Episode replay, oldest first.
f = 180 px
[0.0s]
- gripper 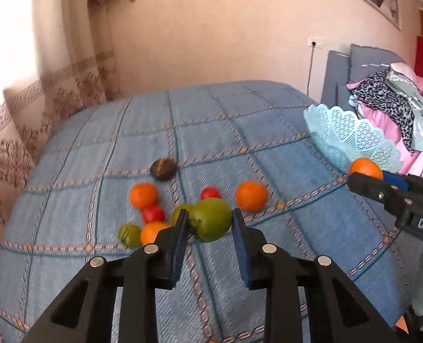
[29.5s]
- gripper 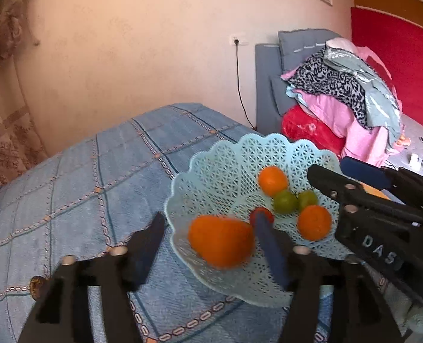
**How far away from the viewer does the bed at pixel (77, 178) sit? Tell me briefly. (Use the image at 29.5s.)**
Close to 306 millimetres.

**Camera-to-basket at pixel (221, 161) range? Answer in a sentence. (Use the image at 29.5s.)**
The depth is 241 millimetres.

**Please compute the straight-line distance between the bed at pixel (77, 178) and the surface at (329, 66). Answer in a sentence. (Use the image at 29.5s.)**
It's about 1579 millimetres.

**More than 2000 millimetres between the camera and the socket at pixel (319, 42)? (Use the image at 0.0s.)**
no

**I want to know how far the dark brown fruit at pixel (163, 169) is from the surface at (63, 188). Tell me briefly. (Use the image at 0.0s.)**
Best guess: 198 millimetres.

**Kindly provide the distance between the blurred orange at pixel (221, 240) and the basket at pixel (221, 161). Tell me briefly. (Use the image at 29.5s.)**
approx 122 millimetres

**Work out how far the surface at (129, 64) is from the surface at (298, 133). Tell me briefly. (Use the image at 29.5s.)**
Estimated: 1259 millimetres.

